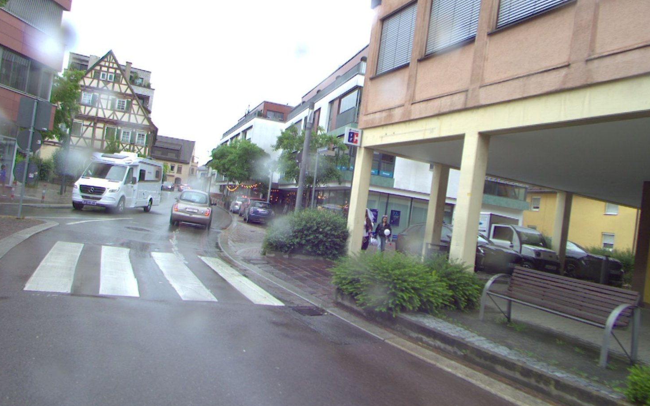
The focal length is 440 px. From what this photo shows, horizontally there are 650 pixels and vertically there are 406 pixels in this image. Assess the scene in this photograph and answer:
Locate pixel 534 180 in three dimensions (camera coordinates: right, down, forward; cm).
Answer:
(643, -66, 1405)

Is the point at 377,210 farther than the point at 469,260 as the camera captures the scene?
Yes

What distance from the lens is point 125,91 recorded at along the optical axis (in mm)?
42813

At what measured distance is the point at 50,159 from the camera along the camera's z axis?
4132cm

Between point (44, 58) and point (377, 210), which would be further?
point (377, 210)

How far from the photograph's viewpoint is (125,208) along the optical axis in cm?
1913

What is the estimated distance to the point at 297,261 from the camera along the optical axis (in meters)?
11.6

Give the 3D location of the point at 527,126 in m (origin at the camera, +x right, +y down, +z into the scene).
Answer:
(3.32, -1.22, 7.47)

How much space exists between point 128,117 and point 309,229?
37.9 m

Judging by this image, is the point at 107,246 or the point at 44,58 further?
the point at 44,58

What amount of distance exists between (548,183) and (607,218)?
26.1 m

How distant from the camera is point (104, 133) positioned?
1675 inches

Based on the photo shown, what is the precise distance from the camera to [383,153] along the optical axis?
1248cm

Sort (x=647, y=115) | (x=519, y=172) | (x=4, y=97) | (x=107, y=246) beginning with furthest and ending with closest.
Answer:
(x=4, y=97)
(x=519, y=172)
(x=107, y=246)
(x=647, y=115)

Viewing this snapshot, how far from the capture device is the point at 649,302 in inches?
432

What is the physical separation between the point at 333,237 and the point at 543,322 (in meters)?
5.54

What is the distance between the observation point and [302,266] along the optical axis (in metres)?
11.6

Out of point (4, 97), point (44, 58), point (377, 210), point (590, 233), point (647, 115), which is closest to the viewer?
point (647, 115)

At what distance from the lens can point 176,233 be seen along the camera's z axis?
47.4ft

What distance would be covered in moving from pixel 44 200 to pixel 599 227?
126 feet

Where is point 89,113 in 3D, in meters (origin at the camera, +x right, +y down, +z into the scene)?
(-23.32, -8.52, 42.01)

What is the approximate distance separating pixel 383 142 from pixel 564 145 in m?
3.95

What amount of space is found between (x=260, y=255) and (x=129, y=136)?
37.1m
